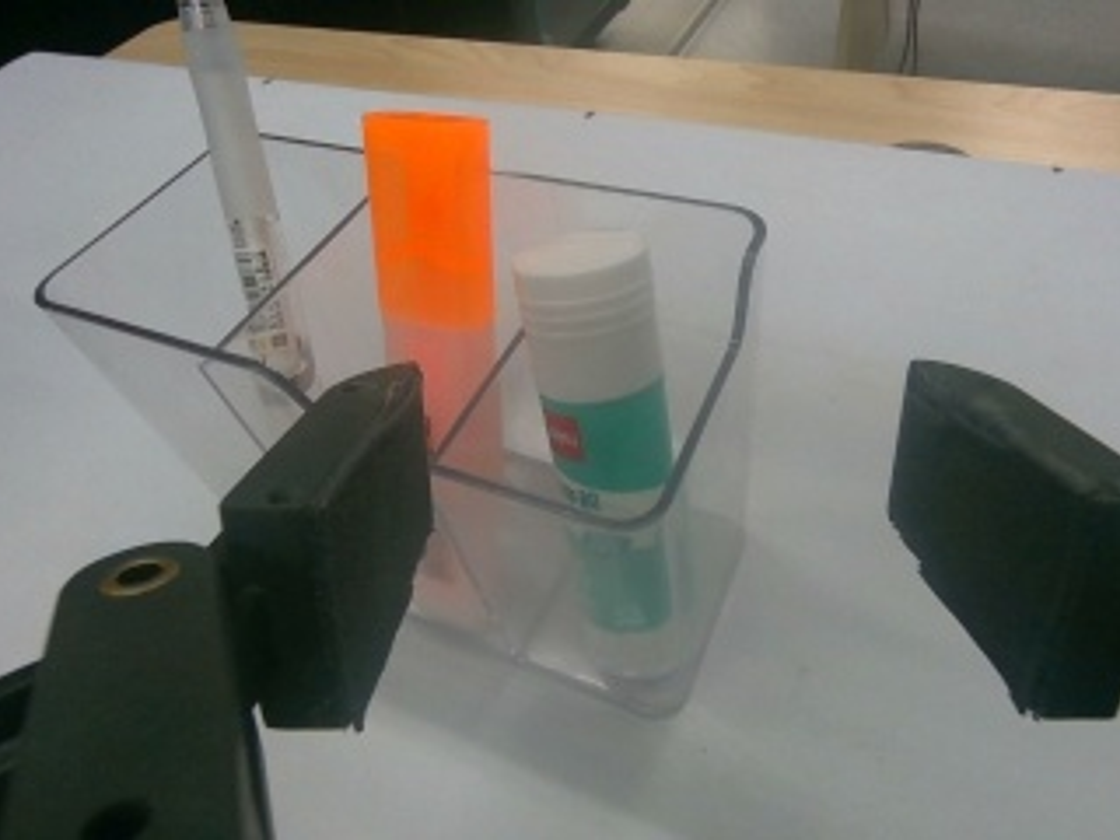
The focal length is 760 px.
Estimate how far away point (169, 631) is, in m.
0.060
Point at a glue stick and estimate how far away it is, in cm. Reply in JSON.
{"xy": [596, 351], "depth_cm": 13.8}
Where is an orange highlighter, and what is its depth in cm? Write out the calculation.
Position in the image: (432, 225)
Edge pixels: (377, 283), (496, 275)
Apparent size = sqrt((496 - 377)^2 + (283 - 275)^2) = 119 px
Physical size: about 2.5 cm
Depth = focal length * physical size / apparent size = 760 * 2.5 / 119 = 16.0 cm
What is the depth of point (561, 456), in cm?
15.3
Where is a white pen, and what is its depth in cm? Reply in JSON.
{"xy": [239, 159], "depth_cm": 16.8}
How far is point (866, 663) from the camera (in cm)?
18.5
